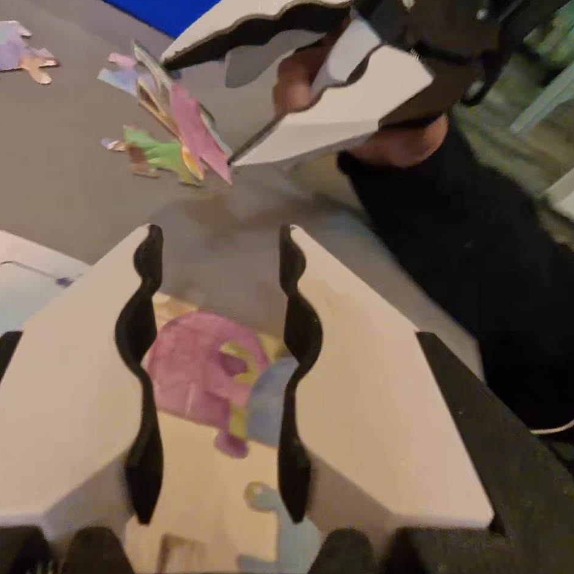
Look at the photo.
which is nearer, the surface at <312, 484> or the surface at <527, 407>
The surface at <312, 484>
the depth at the surface at <511, 97>? Give it in inches.
161.8 inches
I want to know how far the surface at <392, 560> is from the camera. Give it in inches.
2.7 inches
The surface at <365, 495> is how far from the camera? Give it in inches.
2.7 inches
